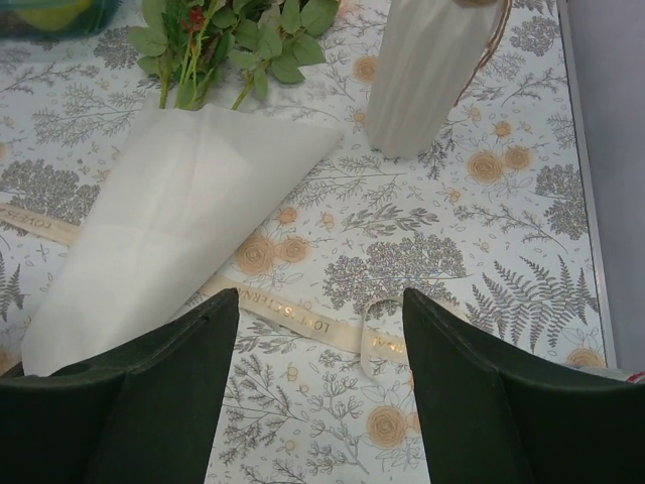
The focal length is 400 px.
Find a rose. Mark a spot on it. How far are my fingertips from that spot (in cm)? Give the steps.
Where the fingertips would meet: at (319, 297), depth ≈ 14.9 cm
Rose: at (386, 422), depth ≈ 39.1 cm
Ahead = object depth − fingertip depth = 39.1 − 14.9 = 24.2 cm
Right of the fingertips ≈ 6.5 cm
Down from the fingertips ≈ 15.6 cm
Total distance = √(ahead² + right² + down²) = √(24.2² + 6.5² + 15.6²) = 29.5 cm
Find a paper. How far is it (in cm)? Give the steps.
Location: (198, 178)
Edge pixels: (22, 355), (251, 115)
Size in the image = √((251 − 22)² + (355 − 115)²) = 332 px
Physical size ≈ 31.9 cm
Distance = focal length × physical size / size in the image = 400 × 31.9 / 332 = 38.4 cm
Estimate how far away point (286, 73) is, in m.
0.469
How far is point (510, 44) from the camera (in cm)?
49.2
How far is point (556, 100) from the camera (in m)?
0.475
